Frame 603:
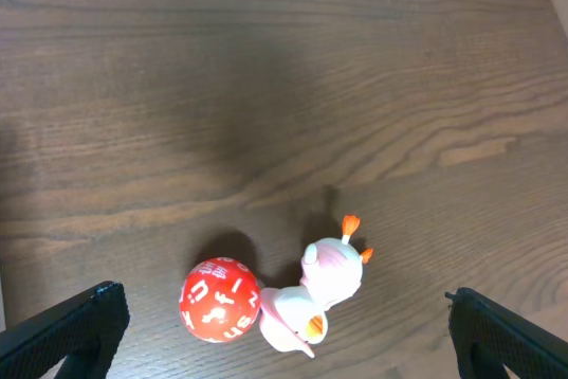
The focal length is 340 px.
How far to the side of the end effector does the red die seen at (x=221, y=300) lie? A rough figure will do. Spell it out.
Forty-five millimetres to the left

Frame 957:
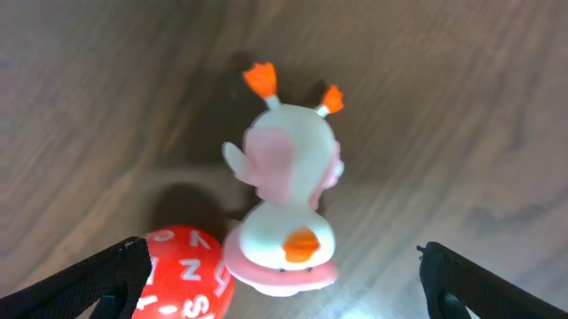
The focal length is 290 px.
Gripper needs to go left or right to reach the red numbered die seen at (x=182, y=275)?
Left

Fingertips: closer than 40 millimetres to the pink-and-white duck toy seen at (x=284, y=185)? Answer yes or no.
No

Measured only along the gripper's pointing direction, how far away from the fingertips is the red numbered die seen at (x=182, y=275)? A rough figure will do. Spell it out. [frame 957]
Thirty-two millimetres

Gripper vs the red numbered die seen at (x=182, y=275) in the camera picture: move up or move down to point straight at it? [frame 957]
Down

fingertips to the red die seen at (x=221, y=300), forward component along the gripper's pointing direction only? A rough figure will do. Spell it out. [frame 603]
One hundred nineteen millimetres

